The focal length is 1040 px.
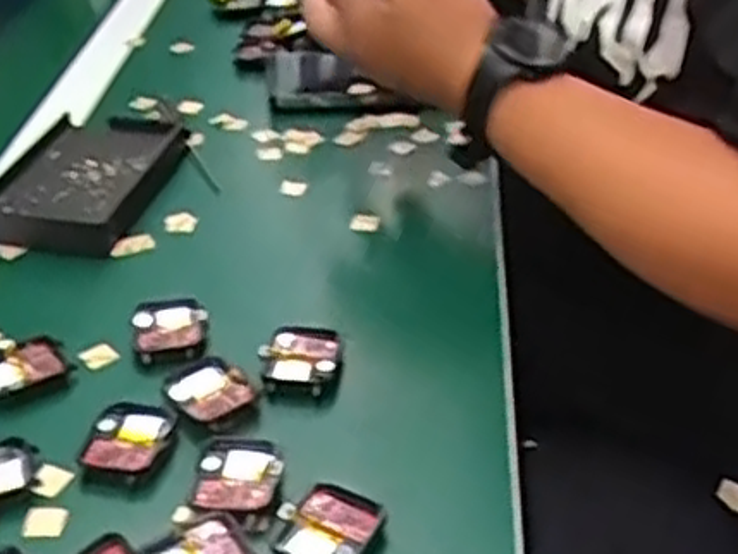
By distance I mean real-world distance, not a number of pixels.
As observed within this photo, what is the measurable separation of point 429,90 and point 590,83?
94 millimetres

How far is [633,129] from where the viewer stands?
559 millimetres

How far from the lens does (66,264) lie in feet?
2.004

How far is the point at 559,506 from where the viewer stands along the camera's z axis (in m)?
0.648

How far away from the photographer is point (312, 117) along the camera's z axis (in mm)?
749

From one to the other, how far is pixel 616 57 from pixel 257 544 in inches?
12.53

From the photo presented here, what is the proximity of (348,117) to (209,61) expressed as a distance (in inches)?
6.24

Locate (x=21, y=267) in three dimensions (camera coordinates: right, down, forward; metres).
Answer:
(-0.208, -0.006, 0.613)

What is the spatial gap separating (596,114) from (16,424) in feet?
1.100

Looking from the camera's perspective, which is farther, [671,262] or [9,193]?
[9,193]

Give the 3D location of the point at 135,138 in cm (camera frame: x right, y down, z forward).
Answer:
(-15.7, -9.3, 68.9)

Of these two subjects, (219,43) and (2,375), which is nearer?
(2,375)

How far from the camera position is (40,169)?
0.664 m

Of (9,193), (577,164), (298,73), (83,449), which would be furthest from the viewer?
(298,73)

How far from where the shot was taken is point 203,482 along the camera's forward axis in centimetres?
45.0

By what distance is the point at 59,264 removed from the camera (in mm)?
611

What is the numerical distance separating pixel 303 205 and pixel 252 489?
0.851 ft

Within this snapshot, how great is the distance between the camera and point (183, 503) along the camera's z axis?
0.442 meters

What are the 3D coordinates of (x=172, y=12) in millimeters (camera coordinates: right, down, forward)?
(-173, -233, 907)

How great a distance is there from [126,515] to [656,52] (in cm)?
34.3

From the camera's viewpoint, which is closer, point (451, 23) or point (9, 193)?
point (451, 23)

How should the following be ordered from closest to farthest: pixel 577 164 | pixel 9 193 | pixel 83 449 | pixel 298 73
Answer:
pixel 83 449 < pixel 577 164 < pixel 9 193 < pixel 298 73

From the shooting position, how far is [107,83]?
80.0 cm
